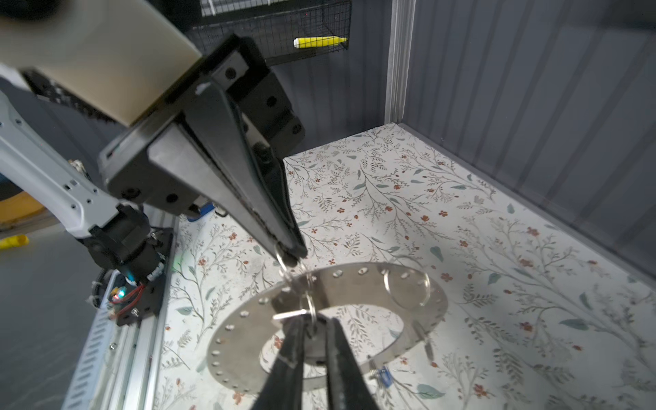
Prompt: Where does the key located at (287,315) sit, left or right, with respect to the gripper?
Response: left

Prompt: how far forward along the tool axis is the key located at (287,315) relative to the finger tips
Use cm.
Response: 0.6 centimeters

